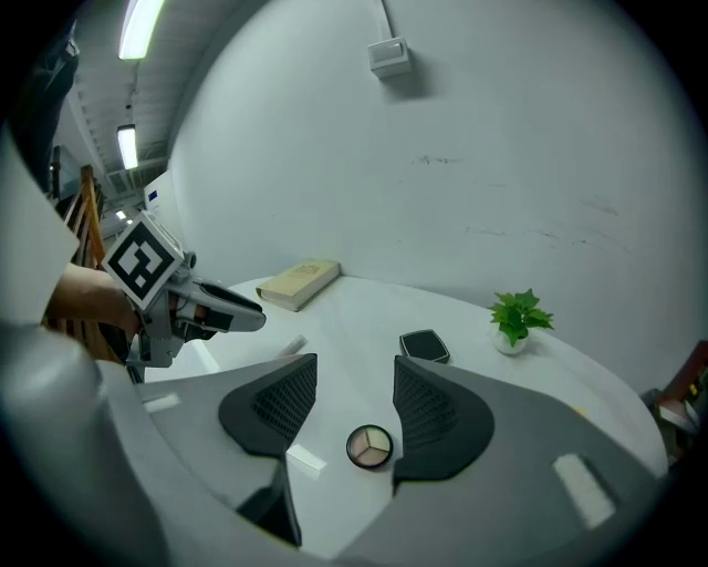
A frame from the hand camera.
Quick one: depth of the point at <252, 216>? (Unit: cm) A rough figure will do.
About 69 cm

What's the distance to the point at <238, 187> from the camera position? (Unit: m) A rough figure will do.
About 0.67 m

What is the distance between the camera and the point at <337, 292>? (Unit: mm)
About 459 mm

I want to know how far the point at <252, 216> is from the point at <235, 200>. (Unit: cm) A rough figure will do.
About 19 cm

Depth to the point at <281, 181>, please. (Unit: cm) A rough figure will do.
About 52 cm

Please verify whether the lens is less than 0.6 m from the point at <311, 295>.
Yes

